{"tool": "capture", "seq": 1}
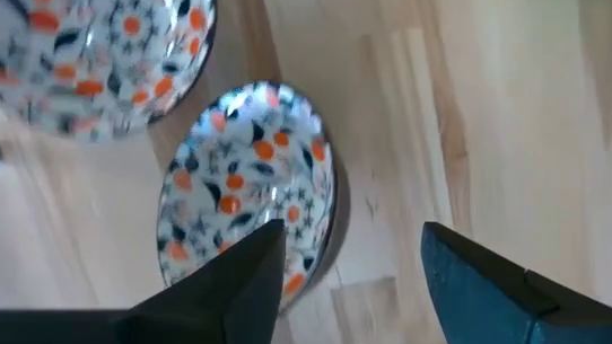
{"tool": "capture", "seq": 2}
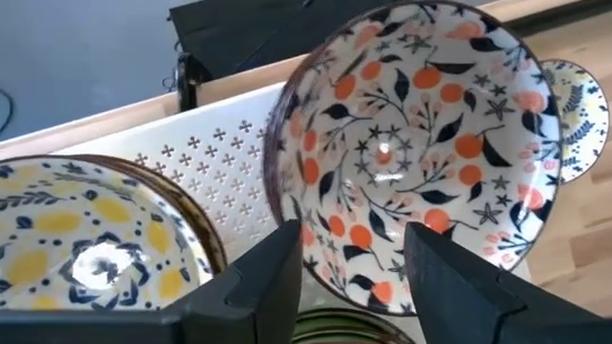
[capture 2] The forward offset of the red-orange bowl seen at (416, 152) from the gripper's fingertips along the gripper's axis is 83 millimetres.
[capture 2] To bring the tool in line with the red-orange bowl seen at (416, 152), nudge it right.
